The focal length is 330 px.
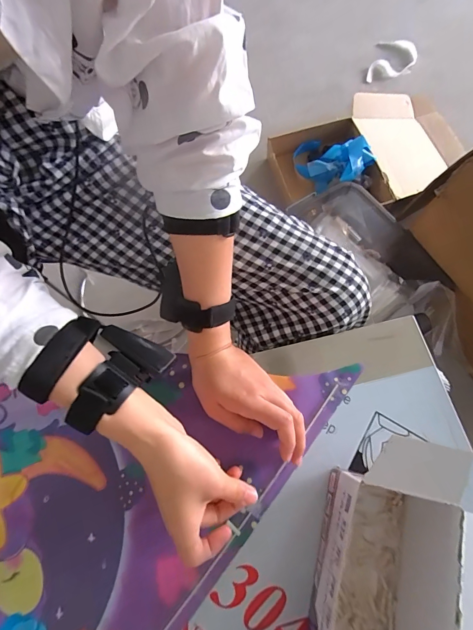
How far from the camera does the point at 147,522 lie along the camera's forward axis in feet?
1.151

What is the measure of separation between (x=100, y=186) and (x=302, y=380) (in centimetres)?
33.4

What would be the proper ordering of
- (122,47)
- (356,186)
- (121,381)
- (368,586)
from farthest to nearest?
(356,186), (368,586), (121,381), (122,47)

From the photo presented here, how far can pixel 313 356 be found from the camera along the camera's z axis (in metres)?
0.435

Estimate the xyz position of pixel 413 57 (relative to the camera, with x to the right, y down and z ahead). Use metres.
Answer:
(0.637, -0.928, 1.201)

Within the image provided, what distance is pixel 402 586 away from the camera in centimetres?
31.3

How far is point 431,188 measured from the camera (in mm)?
662

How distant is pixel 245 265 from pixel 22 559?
0.390 meters

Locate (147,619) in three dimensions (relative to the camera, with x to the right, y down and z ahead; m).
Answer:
(-0.087, 0.296, 0.325)

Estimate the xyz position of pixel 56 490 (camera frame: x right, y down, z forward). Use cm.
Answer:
(-19.8, 19.3, 36.8)

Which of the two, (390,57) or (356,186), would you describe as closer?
(356,186)

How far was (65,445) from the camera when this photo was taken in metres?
0.381

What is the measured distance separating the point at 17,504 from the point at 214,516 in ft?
0.723

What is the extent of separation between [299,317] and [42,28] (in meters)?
0.339

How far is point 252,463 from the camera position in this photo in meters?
0.363

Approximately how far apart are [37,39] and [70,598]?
46.3 cm

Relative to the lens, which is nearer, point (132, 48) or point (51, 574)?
point (132, 48)

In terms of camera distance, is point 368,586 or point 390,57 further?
point 390,57

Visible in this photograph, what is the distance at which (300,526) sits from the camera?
343 millimetres

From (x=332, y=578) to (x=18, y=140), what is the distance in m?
0.490

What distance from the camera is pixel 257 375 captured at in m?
0.354

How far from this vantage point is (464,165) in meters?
0.580

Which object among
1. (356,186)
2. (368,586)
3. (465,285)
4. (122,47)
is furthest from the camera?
(356,186)
